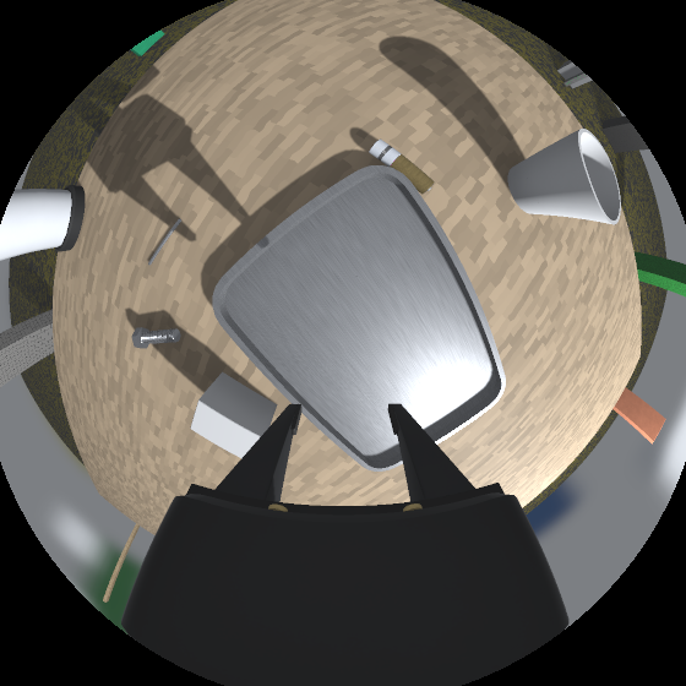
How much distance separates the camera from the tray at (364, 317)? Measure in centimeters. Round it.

17

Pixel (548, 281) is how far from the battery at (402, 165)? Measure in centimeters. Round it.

19

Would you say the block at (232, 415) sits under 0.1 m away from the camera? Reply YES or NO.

NO

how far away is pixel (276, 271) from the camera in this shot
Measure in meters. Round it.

0.15

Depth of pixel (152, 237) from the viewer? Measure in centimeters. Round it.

13

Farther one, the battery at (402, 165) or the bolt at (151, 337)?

bolt

